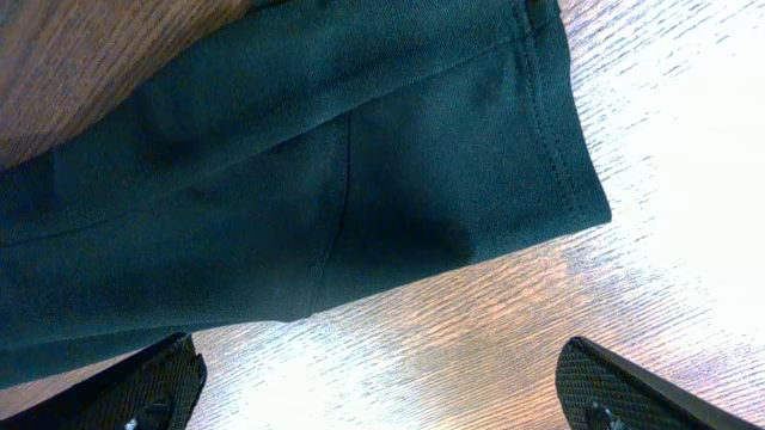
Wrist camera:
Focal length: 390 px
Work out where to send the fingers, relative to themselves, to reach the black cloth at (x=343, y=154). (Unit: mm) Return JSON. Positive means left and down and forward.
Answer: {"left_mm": 12, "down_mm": -34, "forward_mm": 57}
